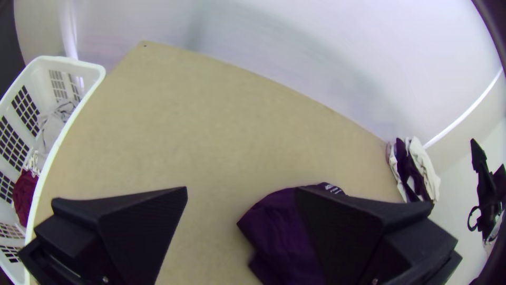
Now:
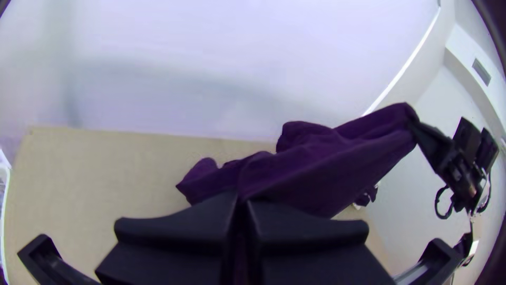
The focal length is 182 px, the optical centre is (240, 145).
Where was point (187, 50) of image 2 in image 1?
[325, 24]
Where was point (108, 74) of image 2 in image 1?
[248, 18]
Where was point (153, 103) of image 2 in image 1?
[281, 59]
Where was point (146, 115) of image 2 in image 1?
[269, 67]
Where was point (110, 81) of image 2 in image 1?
[248, 25]
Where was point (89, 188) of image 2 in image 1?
[215, 105]
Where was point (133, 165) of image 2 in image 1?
[262, 101]
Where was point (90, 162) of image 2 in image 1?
[218, 85]
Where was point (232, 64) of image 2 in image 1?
[355, 49]
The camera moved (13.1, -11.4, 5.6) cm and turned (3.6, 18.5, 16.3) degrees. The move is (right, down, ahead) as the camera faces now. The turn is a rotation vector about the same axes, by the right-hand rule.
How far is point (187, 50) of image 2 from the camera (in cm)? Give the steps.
Match in image 1: (325, 24)
Lens distortion: too large to triangulate
Estimated depth ~ 38.7 cm
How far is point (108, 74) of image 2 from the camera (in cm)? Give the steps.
Match in image 1: (248, 18)
Lens distortion: too large to triangulate
Estimated depth ~ 34.6 cm
